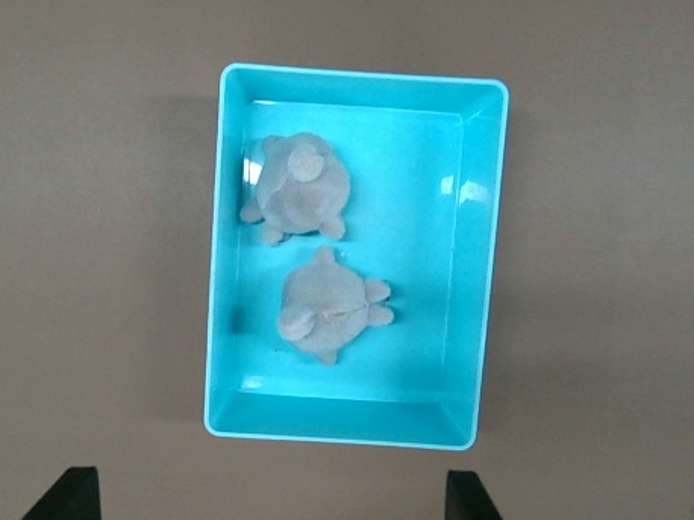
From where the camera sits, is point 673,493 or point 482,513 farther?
point 673,493

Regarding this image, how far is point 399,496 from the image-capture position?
0.627m

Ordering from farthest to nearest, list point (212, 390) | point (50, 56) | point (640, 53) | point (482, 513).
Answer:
point (640, 53) → point (50, 56) → point (212, 390) → point (482, 513)

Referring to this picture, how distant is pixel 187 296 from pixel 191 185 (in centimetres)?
11.4

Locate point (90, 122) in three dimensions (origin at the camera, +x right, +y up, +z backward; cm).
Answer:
(-25.9, 13.9, -58.0)

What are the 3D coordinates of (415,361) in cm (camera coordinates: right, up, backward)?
(7.2, -10.7, -62.0)

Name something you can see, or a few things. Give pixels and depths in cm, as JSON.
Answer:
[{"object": "container", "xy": [475, 260], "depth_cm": 54.9}]

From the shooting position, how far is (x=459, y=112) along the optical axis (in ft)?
1.963

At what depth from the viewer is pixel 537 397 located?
2.068 ft

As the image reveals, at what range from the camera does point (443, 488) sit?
0.630m

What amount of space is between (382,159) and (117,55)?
0.285m

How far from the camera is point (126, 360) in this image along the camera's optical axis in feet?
1.964

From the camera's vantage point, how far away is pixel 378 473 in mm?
624

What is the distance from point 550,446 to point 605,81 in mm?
382

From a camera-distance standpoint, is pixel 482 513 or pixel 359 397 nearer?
pixel 482 513

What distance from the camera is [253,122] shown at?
0.593 metres

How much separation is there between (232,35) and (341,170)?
18.3 centimetres

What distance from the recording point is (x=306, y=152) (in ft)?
1.634
